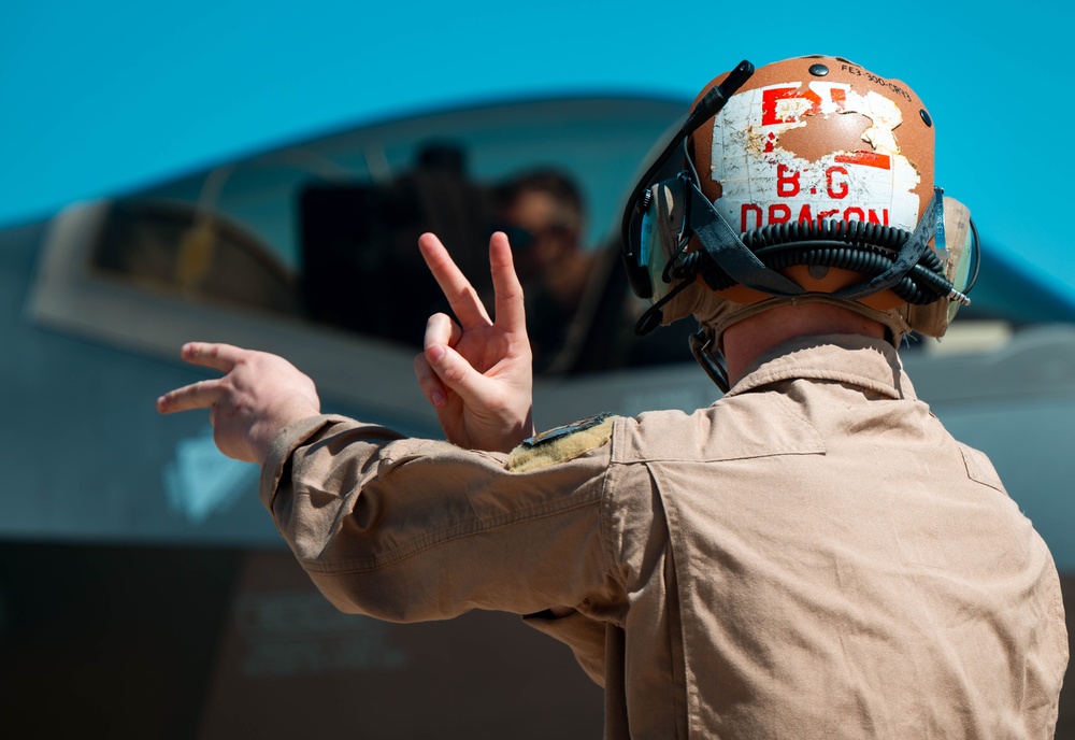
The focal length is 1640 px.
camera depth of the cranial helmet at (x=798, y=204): 1180 millimetres
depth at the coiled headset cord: 1158 millimetres
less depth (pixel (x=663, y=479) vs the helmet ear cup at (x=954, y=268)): Pixel (x=663, y=479)
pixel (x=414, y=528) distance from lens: 1122 millimetres
